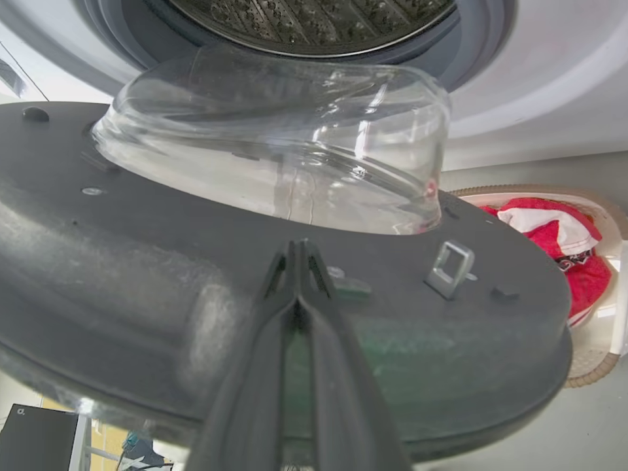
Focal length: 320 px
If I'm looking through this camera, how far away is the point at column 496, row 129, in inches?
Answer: About 15.5 inches
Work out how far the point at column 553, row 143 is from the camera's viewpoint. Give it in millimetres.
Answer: About 425 millimetres
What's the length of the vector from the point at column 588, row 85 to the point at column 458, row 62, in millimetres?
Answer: About 104 millimetres
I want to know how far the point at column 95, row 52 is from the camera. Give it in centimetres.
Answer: About 30.0 centimetres
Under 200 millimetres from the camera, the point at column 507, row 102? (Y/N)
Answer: N
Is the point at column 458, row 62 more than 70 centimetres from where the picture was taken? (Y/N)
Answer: N
